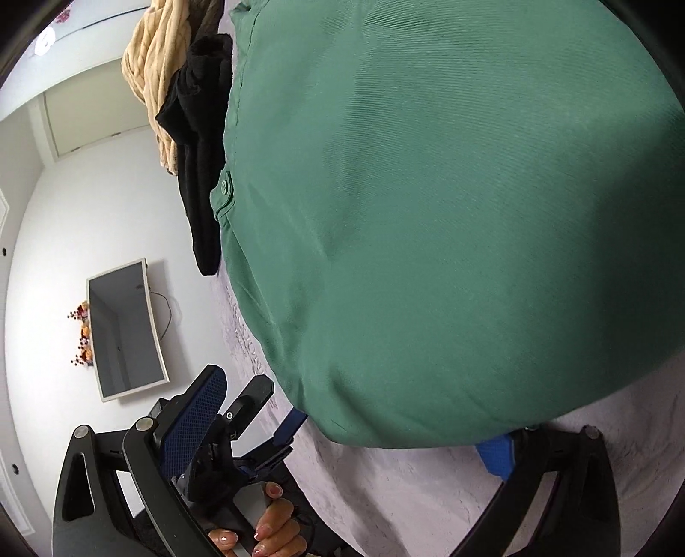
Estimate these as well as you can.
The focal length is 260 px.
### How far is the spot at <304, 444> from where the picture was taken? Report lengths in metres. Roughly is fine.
0.33 metres.

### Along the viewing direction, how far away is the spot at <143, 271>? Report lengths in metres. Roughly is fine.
1.19 metres.

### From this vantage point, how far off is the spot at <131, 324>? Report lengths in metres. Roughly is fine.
1.05 metres.

